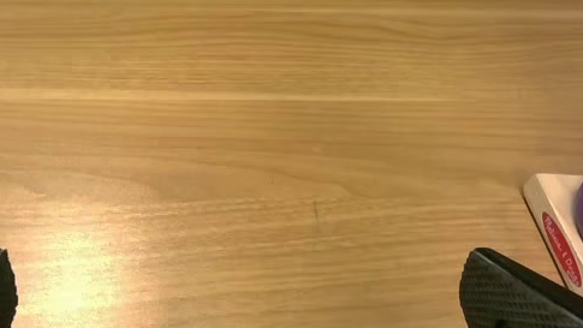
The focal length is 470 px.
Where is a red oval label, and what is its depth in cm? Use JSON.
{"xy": [564, 255], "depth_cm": 22.9}
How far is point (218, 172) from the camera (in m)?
0.265
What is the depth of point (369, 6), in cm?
40.3
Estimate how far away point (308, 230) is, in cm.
24.2
